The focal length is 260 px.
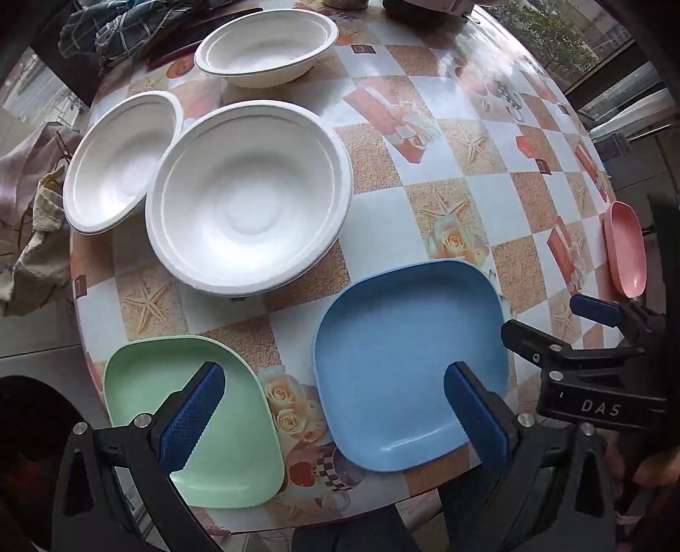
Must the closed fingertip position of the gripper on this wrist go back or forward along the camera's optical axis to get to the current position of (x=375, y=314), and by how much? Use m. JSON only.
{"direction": "forward", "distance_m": 0.064}

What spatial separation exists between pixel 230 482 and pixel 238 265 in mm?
192

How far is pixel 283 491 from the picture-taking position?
18.3 centimetres

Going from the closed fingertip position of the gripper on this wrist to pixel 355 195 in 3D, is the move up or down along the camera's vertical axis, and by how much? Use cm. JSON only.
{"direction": "up", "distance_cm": 10.5}

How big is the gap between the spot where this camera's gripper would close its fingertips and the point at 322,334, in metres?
0.059

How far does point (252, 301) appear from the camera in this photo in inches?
7.31

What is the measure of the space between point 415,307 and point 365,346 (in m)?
0.049

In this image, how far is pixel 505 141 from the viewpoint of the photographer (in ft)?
0.696

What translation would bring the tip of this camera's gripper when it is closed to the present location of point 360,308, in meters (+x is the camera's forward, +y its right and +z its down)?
(0.063, 0.018, -0.019)

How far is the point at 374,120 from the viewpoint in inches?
7.80

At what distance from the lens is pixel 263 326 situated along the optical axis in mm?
186

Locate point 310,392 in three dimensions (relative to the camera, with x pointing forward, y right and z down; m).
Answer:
(0.186, -0.020, 0.079)

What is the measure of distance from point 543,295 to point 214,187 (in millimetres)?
319

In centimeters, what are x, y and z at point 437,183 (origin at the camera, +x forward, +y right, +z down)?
(20.0, 8.5, -8.9)

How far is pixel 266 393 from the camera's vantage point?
18.3 centimetres

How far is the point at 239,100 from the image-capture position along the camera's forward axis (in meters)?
0.188

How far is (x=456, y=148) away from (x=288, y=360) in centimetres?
23.7

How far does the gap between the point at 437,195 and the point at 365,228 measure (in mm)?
71

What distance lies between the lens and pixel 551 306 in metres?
0.208

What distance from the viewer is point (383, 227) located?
194 millimetres

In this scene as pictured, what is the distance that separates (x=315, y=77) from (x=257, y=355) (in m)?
0.259

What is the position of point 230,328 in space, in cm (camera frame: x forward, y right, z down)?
(18.4, -7.9, 3.0)
